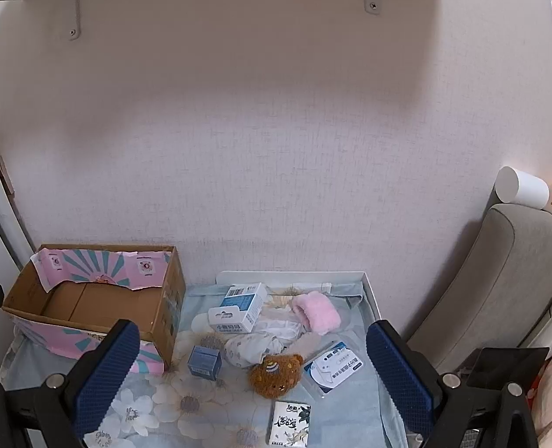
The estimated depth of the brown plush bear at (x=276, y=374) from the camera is 315 millimetres.
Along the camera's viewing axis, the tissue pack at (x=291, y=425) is 279 millimetres out.
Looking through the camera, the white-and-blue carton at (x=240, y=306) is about 393 millimetres away.
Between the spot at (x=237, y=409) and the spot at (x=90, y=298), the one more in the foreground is the spot at (x=237, y=409).
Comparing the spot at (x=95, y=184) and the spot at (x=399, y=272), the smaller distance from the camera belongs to the spot at (x=95, y=184).
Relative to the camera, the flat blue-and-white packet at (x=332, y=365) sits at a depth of 338 millimetres.
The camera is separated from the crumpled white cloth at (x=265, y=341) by 339 millimetres.
